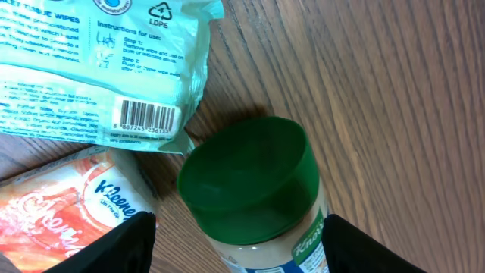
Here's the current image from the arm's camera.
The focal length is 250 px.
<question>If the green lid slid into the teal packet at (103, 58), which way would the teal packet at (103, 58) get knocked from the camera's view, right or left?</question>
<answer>left</answer>
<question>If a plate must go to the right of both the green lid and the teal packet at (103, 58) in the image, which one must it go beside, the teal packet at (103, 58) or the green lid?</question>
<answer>the green lid</answer>
